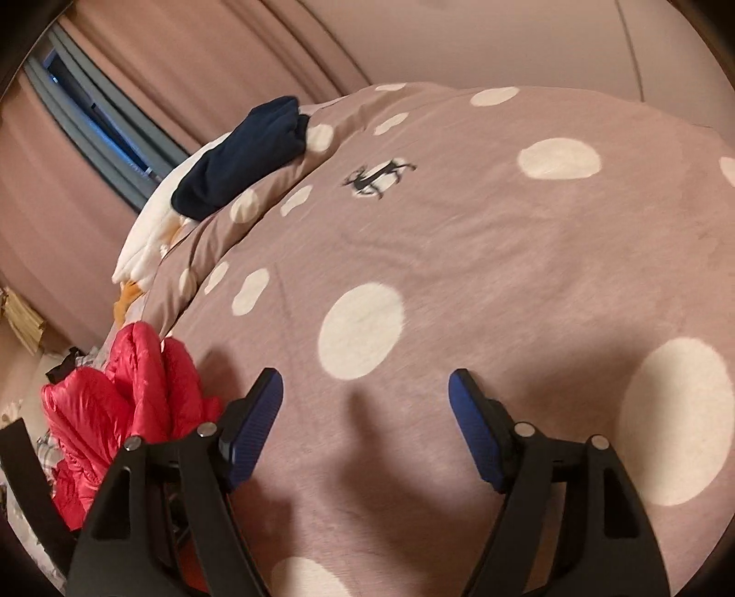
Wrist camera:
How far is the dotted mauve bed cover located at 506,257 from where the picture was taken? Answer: Estimated at 0.146 m.
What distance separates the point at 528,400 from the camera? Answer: The point at 528,400 sits about 0.100 m away.
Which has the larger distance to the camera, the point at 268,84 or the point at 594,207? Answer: The point at 268,84.
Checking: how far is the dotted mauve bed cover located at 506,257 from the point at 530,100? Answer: ~0.241 m
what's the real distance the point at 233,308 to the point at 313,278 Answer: Looks like 0.144 m.
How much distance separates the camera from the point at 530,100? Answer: 0.220 m from the camera.
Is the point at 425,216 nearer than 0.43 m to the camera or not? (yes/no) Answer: Yes
